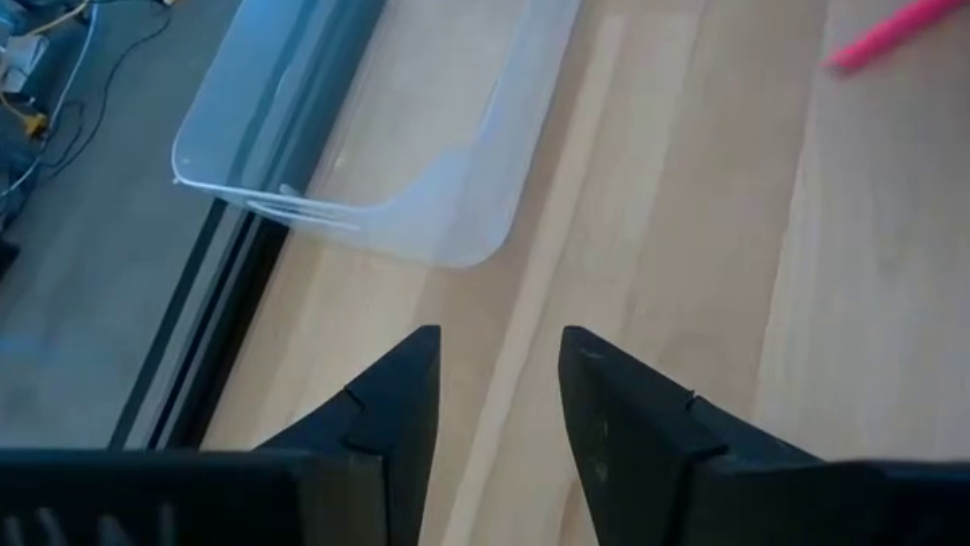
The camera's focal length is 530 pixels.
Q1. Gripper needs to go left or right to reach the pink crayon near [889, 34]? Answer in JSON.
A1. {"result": "right"}

